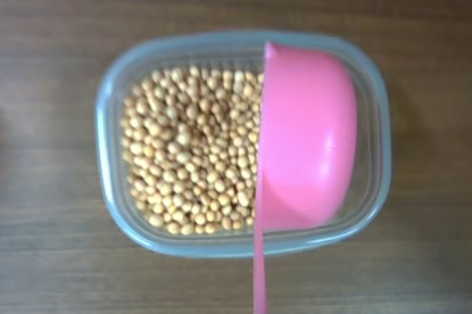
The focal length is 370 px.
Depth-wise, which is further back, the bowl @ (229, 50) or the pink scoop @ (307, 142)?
the bowl
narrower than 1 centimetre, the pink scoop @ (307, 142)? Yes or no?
no
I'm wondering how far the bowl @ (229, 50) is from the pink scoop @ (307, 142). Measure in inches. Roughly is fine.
5 inches
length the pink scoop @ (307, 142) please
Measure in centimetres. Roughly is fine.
5 centimetres
